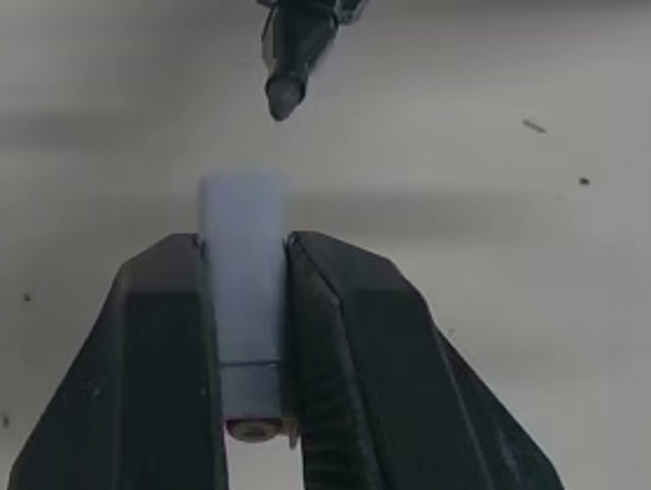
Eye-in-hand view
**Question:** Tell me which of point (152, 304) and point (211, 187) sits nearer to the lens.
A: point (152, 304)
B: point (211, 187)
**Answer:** A

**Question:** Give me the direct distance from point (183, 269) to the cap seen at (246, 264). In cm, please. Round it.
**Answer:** 1 cm

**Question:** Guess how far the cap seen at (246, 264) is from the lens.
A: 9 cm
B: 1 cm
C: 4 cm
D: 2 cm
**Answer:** A

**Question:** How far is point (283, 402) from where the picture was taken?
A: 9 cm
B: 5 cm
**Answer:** A

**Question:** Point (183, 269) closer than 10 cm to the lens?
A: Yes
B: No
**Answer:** A

